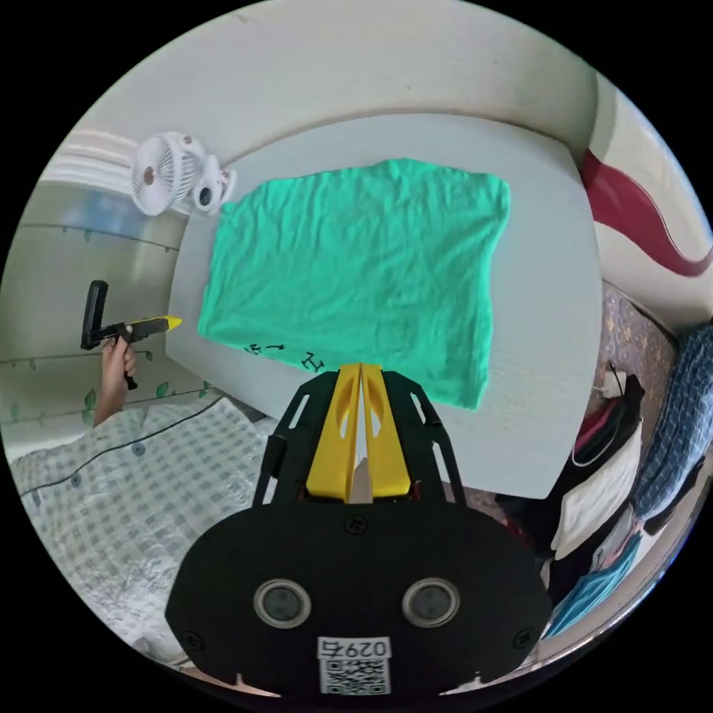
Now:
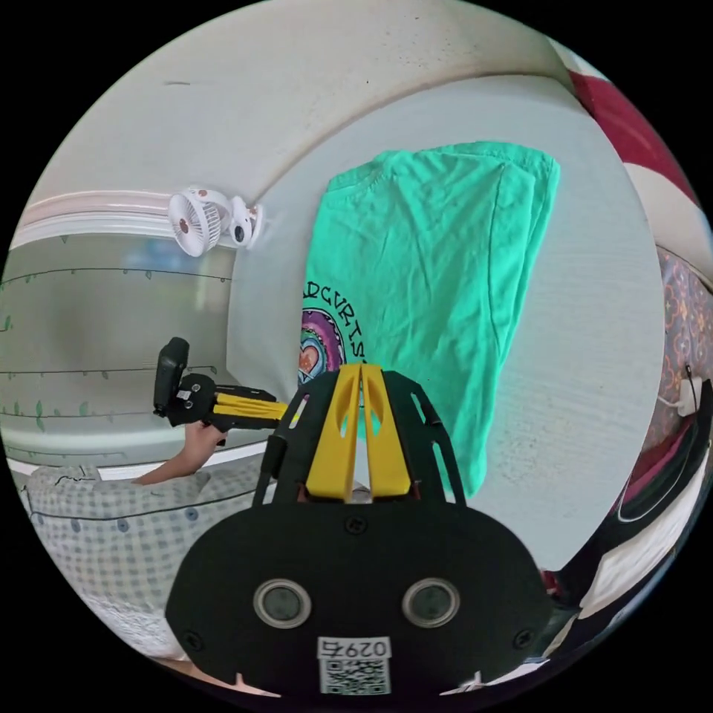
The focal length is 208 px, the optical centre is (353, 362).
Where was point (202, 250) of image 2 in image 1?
[164, 208]
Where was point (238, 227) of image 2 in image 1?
[206, 189]
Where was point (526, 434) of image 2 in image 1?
[509, 390]
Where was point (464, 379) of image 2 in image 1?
[475, 350]
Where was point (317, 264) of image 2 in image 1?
[325, 239]
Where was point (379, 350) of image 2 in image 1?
[399, 326]
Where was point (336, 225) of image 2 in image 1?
[352, 207]
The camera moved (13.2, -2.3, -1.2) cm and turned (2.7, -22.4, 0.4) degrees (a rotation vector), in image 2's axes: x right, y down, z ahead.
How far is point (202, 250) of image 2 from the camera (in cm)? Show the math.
Same point in image 1: (164, 208)
Lens distortion: too large to triangulate
Depth by eye ≈ 48.1 cm
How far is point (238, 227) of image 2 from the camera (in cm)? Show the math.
Same point in image 1: (206, 189)
Lens distortion: too large to triangulate
Depth by eye ≈ 53.4 cm
